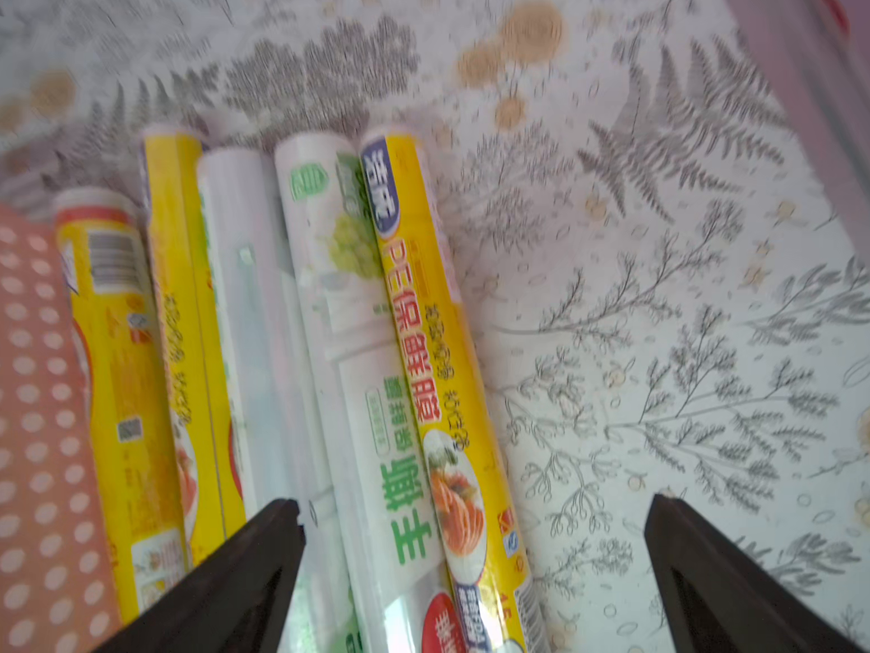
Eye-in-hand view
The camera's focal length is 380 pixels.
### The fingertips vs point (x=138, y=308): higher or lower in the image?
Lower

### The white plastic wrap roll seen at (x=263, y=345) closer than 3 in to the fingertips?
Nope

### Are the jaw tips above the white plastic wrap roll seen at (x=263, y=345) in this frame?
Nope

